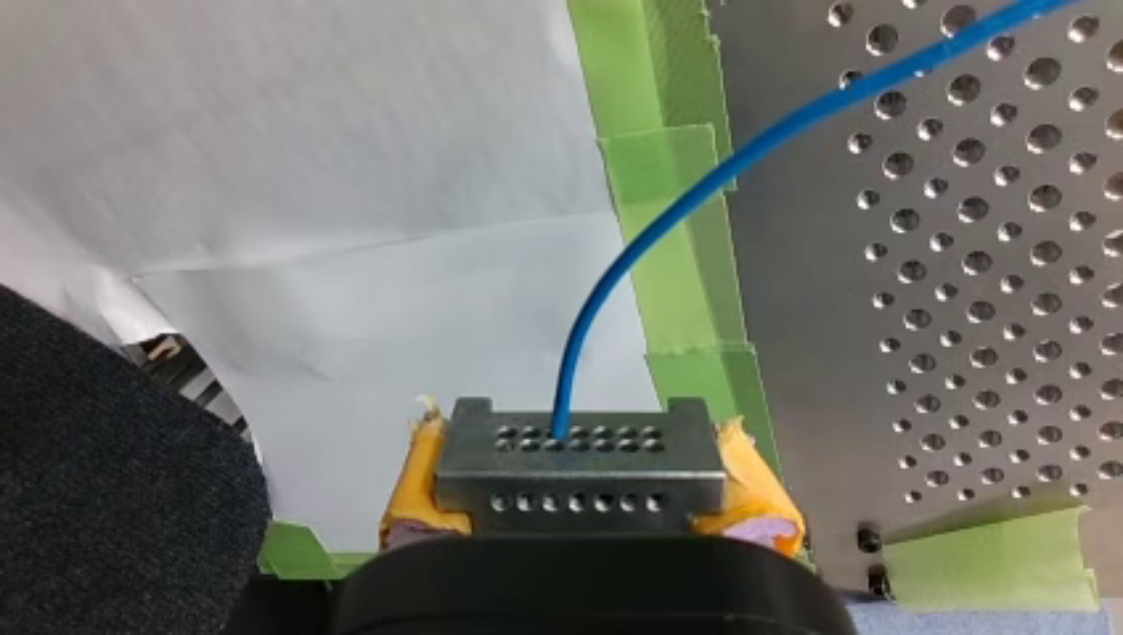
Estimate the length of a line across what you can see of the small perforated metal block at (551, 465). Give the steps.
Real span ≈ 4.1 cm
Edges: (438, 465), (721, 465)
Span in the image = 721 − 438 = 283 px
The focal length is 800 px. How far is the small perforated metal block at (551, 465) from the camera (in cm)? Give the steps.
Depth = focal length × real span / span in the image = 800 × 4.1 / 283 = 11.6 cm
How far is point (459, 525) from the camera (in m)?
0.115
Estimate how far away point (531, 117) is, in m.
0.276
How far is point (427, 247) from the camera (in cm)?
32.9
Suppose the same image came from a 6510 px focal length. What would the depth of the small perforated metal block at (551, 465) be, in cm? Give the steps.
Depth = focal length × real span / span in the image = 6510 × 4.1 / 283 = 94.3 cm
